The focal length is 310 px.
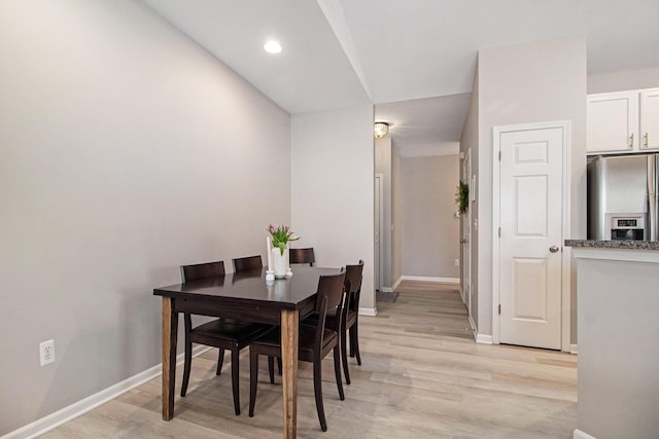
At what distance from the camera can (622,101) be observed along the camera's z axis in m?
2.99

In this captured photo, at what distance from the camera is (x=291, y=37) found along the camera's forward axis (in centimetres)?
262

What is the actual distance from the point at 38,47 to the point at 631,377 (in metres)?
3.37

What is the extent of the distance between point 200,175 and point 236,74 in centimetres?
123

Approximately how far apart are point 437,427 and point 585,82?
10.3ft

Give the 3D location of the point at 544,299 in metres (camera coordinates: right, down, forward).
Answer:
(1.99, 0.74, 2.89)

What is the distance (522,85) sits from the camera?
2.96 metres

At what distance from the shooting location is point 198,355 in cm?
276

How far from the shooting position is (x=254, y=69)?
320 cm

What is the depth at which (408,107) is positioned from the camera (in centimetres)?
422

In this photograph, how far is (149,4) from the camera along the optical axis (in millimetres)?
2291

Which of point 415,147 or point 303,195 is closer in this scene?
point 303,195

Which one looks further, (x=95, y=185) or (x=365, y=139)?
(x=365, y=139)

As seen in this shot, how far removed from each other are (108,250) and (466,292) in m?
4.25

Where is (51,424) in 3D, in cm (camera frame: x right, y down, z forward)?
(-153, 113, 173)

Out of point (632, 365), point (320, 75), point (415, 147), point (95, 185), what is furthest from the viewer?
point (415, 147)

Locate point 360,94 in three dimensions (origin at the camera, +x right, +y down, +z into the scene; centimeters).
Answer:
(38, -151, 375)

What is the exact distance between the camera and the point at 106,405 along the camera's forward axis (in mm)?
1961

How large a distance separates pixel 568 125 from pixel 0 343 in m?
4.25

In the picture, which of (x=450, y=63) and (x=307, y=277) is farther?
(x=450, y=63)

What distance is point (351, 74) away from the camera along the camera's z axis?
3260 millimetres

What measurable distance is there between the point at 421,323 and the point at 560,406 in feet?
5.82

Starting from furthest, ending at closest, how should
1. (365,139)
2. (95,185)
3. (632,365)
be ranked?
(365,139)
(95,185)
(632,365)
